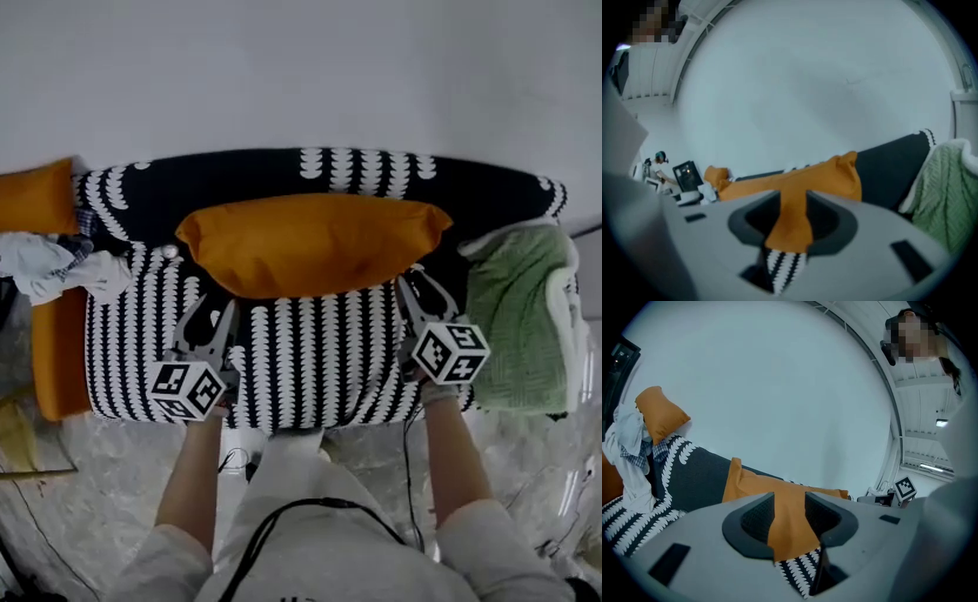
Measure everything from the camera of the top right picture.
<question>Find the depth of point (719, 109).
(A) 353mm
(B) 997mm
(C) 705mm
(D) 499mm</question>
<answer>D</answer>
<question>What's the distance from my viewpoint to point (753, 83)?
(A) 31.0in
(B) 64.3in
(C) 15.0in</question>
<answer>C</answer>
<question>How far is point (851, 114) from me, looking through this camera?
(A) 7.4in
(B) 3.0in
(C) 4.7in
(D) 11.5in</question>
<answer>D</answer>
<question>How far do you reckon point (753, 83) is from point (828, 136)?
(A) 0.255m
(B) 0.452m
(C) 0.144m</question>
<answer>B</answer>
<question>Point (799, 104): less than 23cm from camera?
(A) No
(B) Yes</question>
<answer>A</answer>
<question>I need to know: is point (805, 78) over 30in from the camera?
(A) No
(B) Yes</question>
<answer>A</answer>
